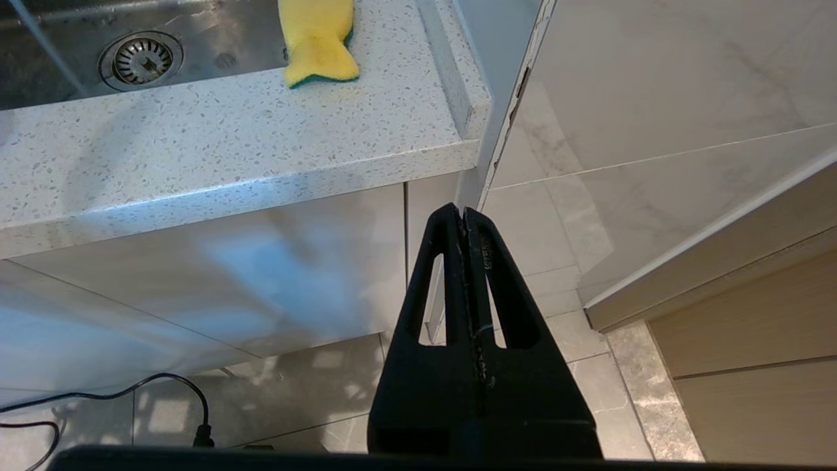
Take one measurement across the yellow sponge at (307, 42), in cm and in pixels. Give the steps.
Physical size: about 4.9 cm
Edges: (285, 44), (347, 39)
Apparent size = sqrt((347 - 285)^2 + (44 - 39)^2) = 62 px
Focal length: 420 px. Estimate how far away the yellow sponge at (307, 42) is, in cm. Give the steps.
Depth = focal length * physical size / apparent size = 420 * 4.9 / 62 = 33.2 cm
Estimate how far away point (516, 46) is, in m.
0.23
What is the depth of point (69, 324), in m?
0.52
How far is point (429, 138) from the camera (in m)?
0.30
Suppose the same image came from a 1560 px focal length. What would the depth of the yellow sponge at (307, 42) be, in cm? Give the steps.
Depth = focal length * physical size / apparent size = 1560 * 4.9 / 62 = 123.3 cm
